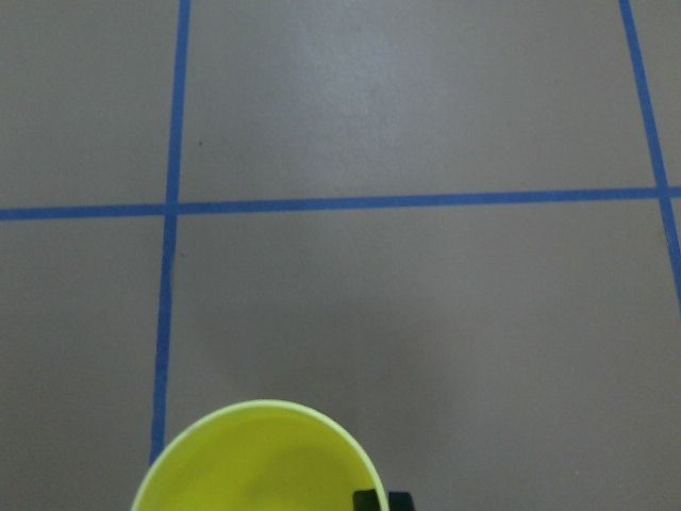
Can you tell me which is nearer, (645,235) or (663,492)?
(663,492)

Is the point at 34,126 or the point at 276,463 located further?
the point at 34,126

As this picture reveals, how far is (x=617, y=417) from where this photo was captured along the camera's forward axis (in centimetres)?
36.6

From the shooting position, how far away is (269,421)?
7.77 inches

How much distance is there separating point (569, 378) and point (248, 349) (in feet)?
0.801

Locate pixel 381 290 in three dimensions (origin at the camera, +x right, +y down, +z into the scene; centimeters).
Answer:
(3.2, 2.8, 38.3)

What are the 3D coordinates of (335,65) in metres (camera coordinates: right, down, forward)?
(-0.004, -0.164, 0.426)

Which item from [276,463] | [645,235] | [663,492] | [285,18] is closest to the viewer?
[276,463]

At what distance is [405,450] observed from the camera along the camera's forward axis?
0.356 metres

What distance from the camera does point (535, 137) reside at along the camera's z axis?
41.6cm

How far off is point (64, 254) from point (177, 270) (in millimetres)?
89

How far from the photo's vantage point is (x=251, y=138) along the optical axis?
16.09 inches

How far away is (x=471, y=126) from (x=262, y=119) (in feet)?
0.582

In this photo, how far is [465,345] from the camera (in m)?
0.375

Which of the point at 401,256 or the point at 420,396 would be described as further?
the point at 401,256

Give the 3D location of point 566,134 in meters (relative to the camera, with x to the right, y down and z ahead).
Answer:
(0.192, -0.101, 0.417)

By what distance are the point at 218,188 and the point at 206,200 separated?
1.3 centimetres

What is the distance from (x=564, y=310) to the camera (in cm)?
38.3

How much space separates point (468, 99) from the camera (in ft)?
1.385

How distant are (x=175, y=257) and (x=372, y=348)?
0.556 ft

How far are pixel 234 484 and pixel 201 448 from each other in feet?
0.102

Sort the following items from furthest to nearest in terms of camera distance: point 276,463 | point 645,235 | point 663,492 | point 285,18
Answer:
point 285,18 > point 645,235 > point 663,492 > point 276,463

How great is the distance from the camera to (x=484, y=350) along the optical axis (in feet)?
1.228
